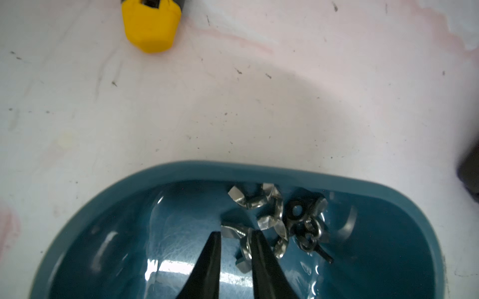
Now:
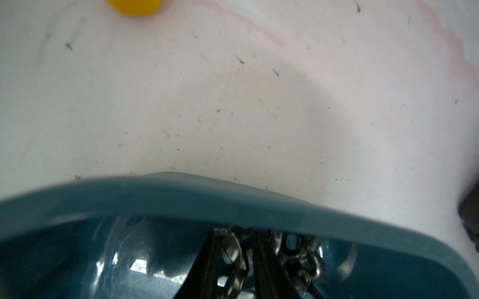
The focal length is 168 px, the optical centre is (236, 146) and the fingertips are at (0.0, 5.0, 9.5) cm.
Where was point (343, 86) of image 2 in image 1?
[329, 76]
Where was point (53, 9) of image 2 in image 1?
[101, 59]
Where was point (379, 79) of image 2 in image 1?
[362, 65]
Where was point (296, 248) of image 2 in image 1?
[300, 214]
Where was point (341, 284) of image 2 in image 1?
[344, 242]
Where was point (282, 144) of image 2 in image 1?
[280, 133]
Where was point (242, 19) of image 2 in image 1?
[236, 38]
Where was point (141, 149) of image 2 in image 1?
[171, 151]
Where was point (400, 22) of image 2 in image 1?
[377, 12]
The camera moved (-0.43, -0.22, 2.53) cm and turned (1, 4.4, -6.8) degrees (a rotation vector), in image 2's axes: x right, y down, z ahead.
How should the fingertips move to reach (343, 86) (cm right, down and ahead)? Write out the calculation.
Same point in image 1: (329, 76)
Lens distortion: small
Without the rotation = (329, 76) rotated by (-1, -4.4, 6.8) degrees = (319, 92)
Shift in x = 319 - 343 = -24 px
Pixels from centre = 319 - 236 = 83 px
Depth = (focal length × move right - pixels from centre × move ahead) / shift = (168 × (-0.43) - 83 × 2.53) / (-24) = (-72.24 - 209.99) / (-24) = -282.23 / (-24) = 11.8 cm
Right of the camera ≈ 7.5 cm
Down from the camera ≈ -4.0 cm
From the fingertips = (right, down, depth) - fingertips = (7.5, -4.0, 11.8) - (0.0, 5.0, 9.5) = (7.5, -9.0, 2.3) cm
Between the fingers? no
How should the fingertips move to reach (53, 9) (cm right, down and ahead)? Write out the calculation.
Same point in image 1: (101, 59)
Lens distortion: small
Without the rotation = (101, 59) rotated by (-1, -4.4, 6.8) degrees = (92, 40)
Shift in x = 92 - 53 = 39 px
Pixels from centre = 92 - 236 = -144 px
Depth = (focal length × move right - pixels from centre × move ahead) / shift = (168 × (-0.43) - (-144) × 2.53) / 39 = (-72.24 - (-364.32)) / 39 = 292.08 / 39 = 7.5 cm
Right of the camera ≈ -8.2 cm
Down from the camera ≈ -5.8 cm
From the fingertips = (right, down, depth) - fingertips = (-8.2, -5.8, 7.5) - (0.0, 5.0, 9.5) = (-8.2, -10.8, -2.0) cm
Between the fingers? no
